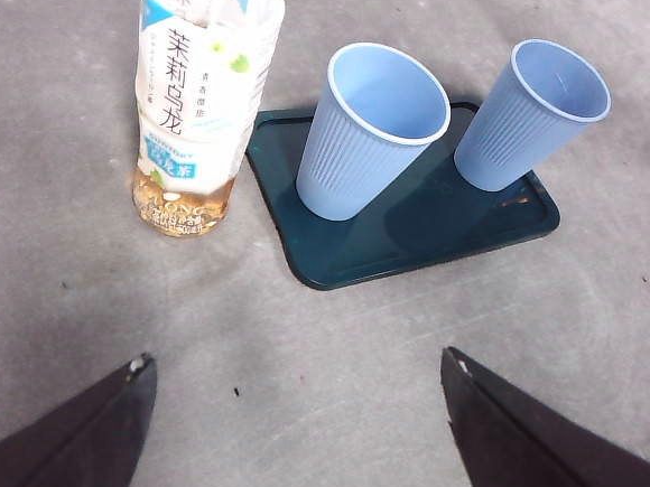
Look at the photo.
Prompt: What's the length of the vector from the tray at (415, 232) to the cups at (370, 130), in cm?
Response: Around 13.5 centimetres.

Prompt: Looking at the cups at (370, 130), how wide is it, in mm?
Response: Around 74 millimetres.

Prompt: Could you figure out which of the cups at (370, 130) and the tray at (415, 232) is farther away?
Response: The tray.

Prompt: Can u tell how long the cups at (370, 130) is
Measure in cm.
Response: Around 11.8 centimetres.

